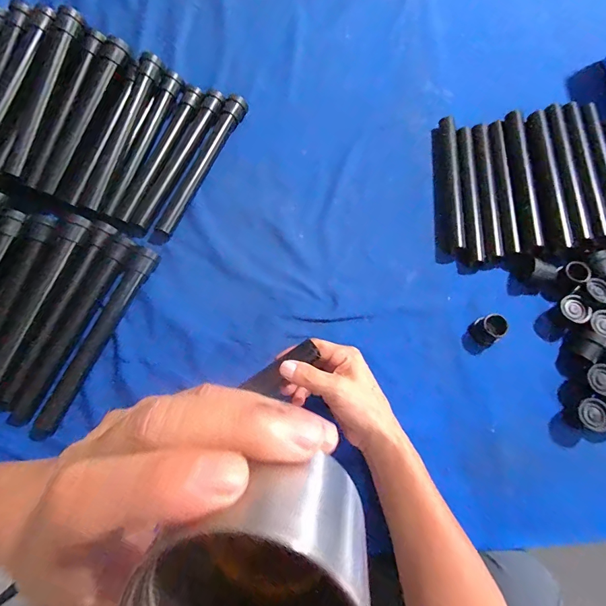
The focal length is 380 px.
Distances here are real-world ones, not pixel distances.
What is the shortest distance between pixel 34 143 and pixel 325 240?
16.41 inches

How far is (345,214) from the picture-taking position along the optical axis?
21.00 inches

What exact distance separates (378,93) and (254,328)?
41.4 cm

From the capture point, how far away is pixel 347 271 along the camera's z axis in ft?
1.67

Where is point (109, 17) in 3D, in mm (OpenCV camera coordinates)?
(-336, -494, 658)

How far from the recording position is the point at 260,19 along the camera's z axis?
0.66 metres

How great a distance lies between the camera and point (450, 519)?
355mm

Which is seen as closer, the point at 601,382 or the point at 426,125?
the point at 601,382

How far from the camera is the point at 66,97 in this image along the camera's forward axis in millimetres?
530

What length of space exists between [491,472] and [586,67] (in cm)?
65.6

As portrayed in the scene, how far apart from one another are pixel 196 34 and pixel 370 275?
1.754ft

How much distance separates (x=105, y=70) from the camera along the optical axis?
0.54 metres

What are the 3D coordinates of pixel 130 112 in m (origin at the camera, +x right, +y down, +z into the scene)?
(-0.246, -0.272, 0.541)

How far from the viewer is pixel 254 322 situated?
0.50 m

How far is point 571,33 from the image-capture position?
65.1 cm

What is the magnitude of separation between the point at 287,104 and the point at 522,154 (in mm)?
356

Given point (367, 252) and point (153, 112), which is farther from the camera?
point (153, 112)

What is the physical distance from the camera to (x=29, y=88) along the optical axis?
517 mm

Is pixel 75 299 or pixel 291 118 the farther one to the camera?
pixel 291 118

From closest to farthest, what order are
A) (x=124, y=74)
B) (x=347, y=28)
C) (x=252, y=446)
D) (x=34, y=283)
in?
(x=252, y=446), (x=34, y=283), (x=124, y=74), (x=347, y=28)

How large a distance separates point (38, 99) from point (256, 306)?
1.350 feet

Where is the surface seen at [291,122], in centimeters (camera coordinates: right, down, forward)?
(-1.8, -28.1, 58.9)

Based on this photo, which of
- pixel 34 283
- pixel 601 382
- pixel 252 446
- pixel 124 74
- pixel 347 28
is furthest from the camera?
pixel 347 28
